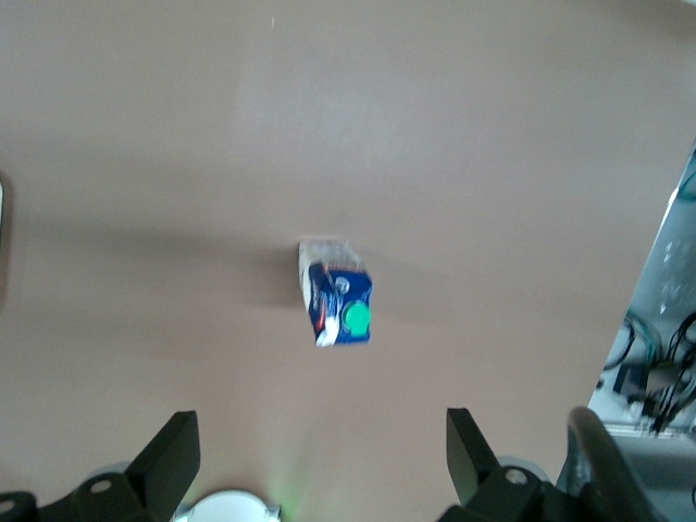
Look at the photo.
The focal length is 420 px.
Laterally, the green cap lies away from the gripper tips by 20 millimeters right.
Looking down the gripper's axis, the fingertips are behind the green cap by 305 millimeters.
